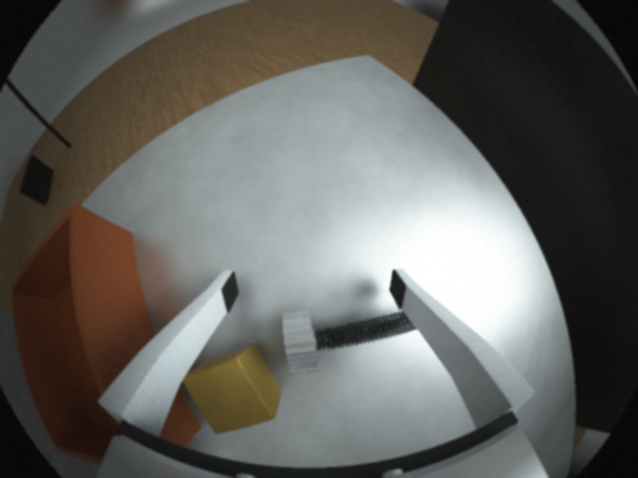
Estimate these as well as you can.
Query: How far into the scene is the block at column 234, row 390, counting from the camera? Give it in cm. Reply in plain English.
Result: The depth of the block at column 234, row 390 is 9.1 centimeters.
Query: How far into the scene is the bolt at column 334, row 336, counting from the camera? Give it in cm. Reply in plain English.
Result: The depth of the bolt at column 334, row 336 is 11.9 centimeters.
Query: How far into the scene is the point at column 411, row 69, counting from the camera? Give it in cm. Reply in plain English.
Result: The depth of the point at column 411, row 69 is 135.5 centimeters.
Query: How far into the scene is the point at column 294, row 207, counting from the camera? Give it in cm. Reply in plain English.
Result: The depth of the point at column 294, row 207 is 16.5 centimeters.
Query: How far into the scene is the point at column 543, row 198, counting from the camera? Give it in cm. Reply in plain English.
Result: The depth of the point at column 543, row 198 is 24.7 centimeters.
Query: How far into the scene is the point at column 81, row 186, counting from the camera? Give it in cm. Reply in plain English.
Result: The depth of the point at column 81, row 186 is 90.7 centimeters.
